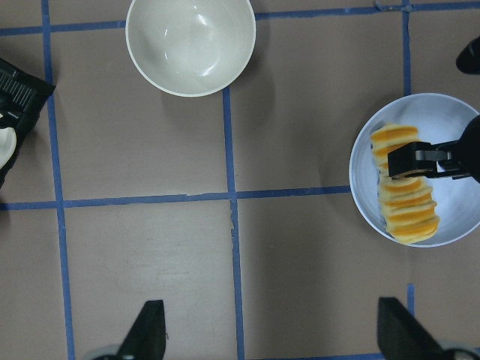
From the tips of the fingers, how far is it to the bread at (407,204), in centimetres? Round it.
33 centimetres

